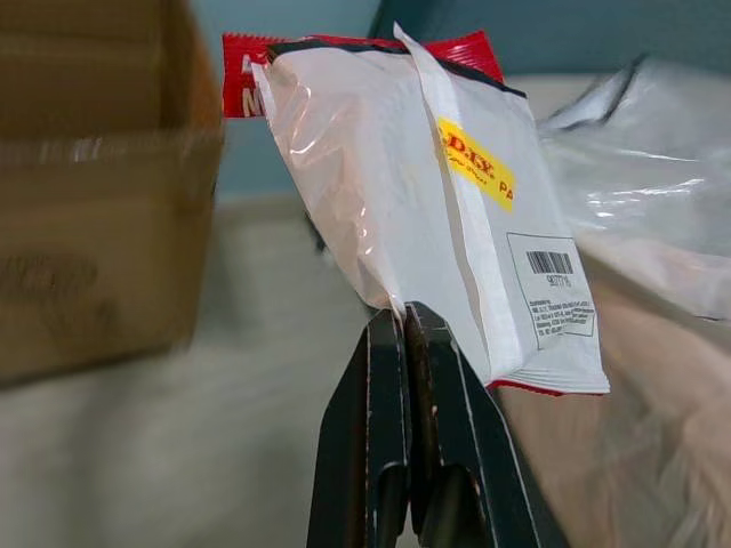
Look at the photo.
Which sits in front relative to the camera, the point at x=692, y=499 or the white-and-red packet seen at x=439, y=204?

The white-and-red packet seen at x=439, y=204

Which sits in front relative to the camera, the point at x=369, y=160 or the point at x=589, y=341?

The point at x=369, y=160

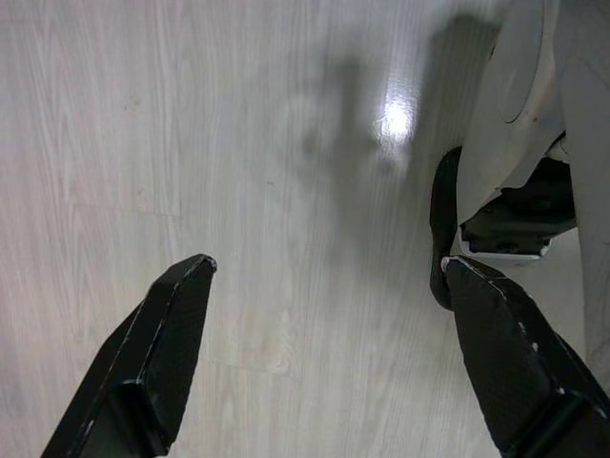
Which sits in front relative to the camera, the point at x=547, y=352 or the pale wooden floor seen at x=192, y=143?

The point at x=547, y=352

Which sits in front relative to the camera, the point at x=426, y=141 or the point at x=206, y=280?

The point at x=206, y=280

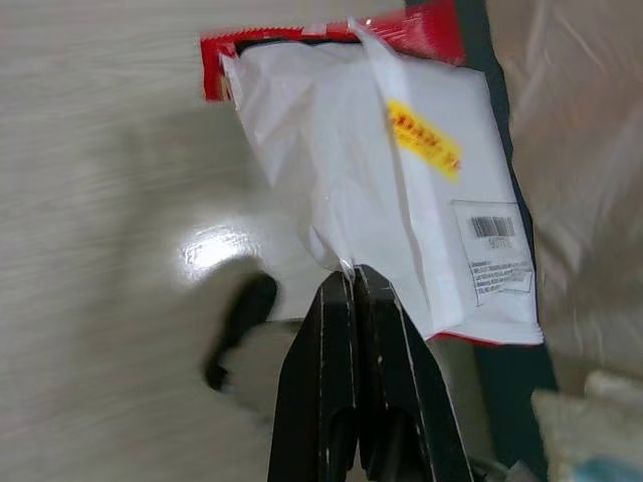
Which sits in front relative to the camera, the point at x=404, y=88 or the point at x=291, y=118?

The point at x=291, y=118

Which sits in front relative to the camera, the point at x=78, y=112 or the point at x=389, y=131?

The point at x=389, y=131

